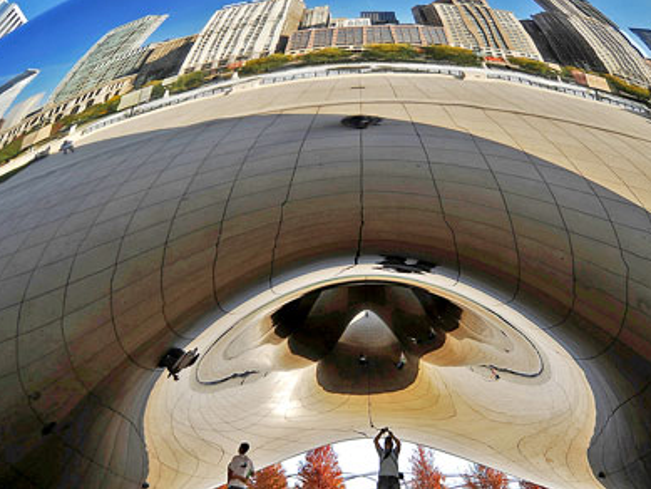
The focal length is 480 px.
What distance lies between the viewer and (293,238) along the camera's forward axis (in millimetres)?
3851

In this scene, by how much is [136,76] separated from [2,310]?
1906 millimetres

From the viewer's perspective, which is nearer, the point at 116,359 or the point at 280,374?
the point at 116,359

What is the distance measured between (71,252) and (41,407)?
120 centimetres

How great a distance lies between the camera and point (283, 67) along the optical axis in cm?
320

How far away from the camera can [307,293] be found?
19.7ft

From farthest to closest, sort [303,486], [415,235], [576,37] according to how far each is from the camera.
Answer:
[303,486], [415,235], [576,37]

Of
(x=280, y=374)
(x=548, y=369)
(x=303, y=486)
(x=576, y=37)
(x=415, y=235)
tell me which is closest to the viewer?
(x=576, y=37)

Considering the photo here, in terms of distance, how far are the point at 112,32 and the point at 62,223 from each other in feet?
4.51

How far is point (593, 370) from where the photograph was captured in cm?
452

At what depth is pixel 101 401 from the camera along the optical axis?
401cm

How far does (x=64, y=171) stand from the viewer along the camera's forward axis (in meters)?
3.42

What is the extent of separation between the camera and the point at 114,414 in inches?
167

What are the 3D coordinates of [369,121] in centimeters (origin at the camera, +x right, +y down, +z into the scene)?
(32, -87, 344)

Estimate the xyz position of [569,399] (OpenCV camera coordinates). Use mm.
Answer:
(2842, 1800, 5354)

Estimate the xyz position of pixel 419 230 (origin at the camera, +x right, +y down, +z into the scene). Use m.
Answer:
(0.76, -0.11, 3.84)

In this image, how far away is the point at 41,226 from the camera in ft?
11.5

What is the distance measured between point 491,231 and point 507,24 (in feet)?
4.80

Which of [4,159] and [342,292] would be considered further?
[342,292]

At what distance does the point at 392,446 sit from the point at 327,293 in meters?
2.38

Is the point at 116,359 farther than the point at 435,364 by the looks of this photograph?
No

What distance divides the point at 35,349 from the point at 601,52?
4488 millimetres

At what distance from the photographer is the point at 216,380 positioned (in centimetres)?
590
